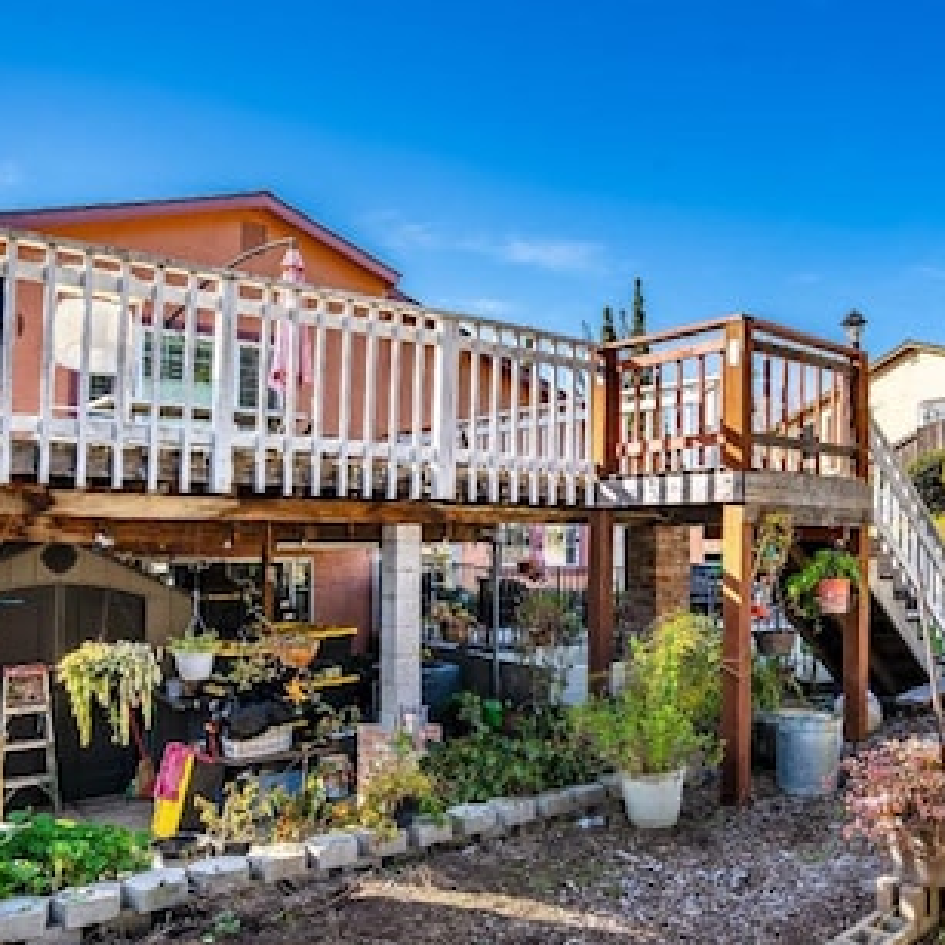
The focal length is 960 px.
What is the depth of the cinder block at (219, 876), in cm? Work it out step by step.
Edge pixels: (189, 881), (251, 870)
True size ≈ 31.5 cm
Apparent size = √((251 - 189)² + (881 - 870)²) = 63 px
Depth = focal length × true size / apparent size = 960 × 31.5 / 63 = 480.0 cm
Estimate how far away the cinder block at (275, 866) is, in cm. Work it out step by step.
Edge pixels: (251, 867), (308, 860)
True size ≈ 30.2 cm
Apparent size = √((308 - 251)² + (867 - 860)²) = 57 px
Depth = focal length × true size / apparent size = 960 × 30.2 / 57 = 508.6 cm
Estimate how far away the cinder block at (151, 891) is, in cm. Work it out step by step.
Edge pixels: (123, 896), (189, 882)
True size ≈ 31.6 cm
Apparent size = √((189 - 123)² + (896 - 882)²) = 67 px
Depth = focal length × true size / apparent size = 960 × 31.6 / 67 = 452.8 cm
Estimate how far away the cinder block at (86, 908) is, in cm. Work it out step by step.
Edge pixels: (52, 912), (122, 900)
True size ≈ 31.9 cm
Apparent size = √((122 - 52)² + (912 - 900)²) = 71 px
Depth = focal length × true size / apparent size = 960 × 31.9 / 71 = 431.3 cm
